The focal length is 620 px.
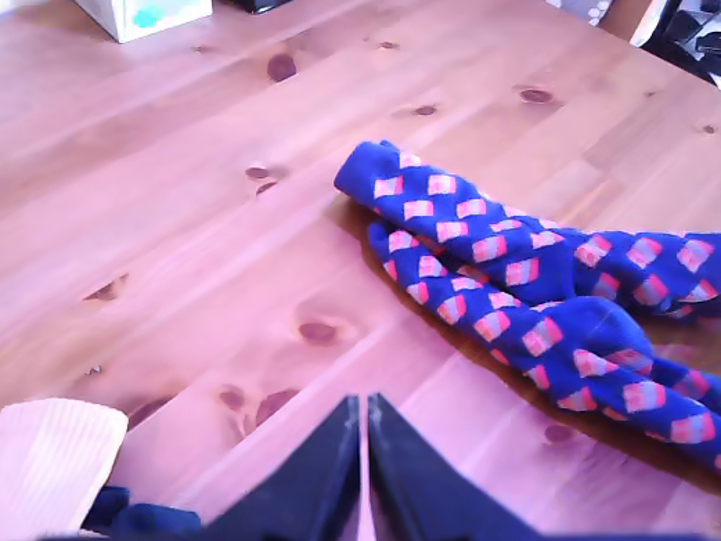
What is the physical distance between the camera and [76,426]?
30.4 cm

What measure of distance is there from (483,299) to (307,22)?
0.37m

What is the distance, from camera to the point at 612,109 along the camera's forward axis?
0.57 meters

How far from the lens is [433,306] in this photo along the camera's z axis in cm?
39.5

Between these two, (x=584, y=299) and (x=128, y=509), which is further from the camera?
(x=584, y=299)

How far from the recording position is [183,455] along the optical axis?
331 mm

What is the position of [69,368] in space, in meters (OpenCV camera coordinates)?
(-0.167, 0.056, 0.356)

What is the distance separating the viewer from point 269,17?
615mm

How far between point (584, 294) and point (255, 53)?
0.37m

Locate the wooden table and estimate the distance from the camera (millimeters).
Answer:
(169,216), 437 millimeters

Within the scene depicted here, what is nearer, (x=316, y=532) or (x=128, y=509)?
(x=316, y=532)

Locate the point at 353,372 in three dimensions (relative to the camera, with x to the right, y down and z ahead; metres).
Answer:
(-0.004, 0.061, 0.374)

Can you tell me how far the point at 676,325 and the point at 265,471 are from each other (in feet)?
0.93

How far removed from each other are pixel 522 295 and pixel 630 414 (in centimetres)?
8.8

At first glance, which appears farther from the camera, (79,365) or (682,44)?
(682,44)

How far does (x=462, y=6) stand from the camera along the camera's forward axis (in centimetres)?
66.4

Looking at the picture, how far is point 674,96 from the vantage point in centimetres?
59.7

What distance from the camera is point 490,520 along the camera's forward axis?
0.268ft
